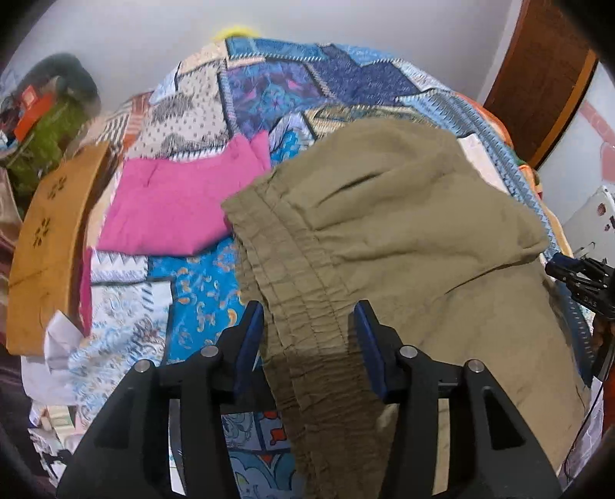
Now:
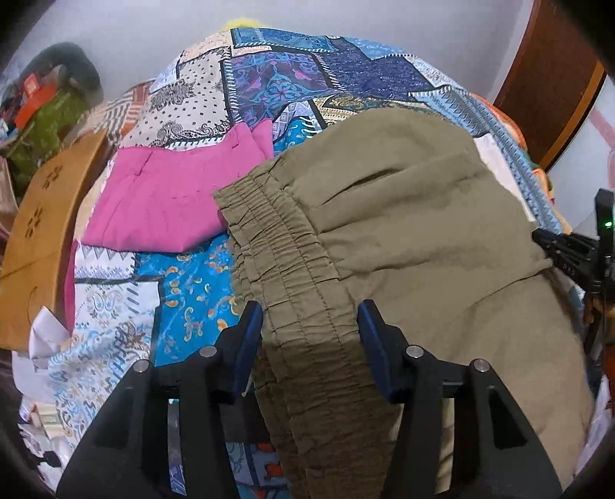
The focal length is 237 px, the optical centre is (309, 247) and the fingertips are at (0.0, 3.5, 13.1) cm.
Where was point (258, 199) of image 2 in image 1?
[259, 206]
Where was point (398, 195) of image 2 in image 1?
[383, 195]
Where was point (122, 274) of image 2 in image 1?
[136, 277]
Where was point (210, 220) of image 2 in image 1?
[215, 225]
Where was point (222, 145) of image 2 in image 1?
[223, 156]
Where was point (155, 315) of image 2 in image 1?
[169, 312]
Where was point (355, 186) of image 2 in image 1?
[344, 190]
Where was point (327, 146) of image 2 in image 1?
[319, 156]
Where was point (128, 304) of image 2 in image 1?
[143, 303]
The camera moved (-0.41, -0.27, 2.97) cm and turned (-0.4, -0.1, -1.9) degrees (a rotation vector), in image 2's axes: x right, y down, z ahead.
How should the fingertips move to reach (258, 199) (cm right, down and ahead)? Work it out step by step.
Same point in image 1: (259, 206)
Lens distortion: small
Without the rotation = (259, 206) rotated by (0.4, 0.1, 1.9) degrees = (261, 203)
Shift in y = 203 - 199 = 4 px, too small to triangulate
Depth by eye: about 16.4 cm
Right of the camera = (x - centre x) * depth / focal length = (258 - 309) * 16.4 / 237 = -3.5 cm
Down from the camera = (y - centre y) * depth / focal length = (199 - 247) * 16.4 / 237 = -3.3 cm
Offset = (right, down, depth) - fingertips = (-3.5, -3.3, 16.4) - (0.0, 3.5, 13.1) = (-3.5, -6.8, 3.3) cm
Would the fingertips close on that exact spot? no
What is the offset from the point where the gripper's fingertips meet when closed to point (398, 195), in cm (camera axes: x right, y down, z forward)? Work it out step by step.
Same point in image 1: (383, 195)
Lens distortion: too large to triangulate
Depth by eye: about 14.5 cm
Right of the camera: about 5.9 cm
Down from the camera: about -3.4 cm
Offset = (right, down, depth) - fingertips = (5.9, -3.4, 14.5) - (0.0, 3.5, 13.1) = (5.9, -6.9, 1.4) cm
Would the fingertips close on that exact spot? no
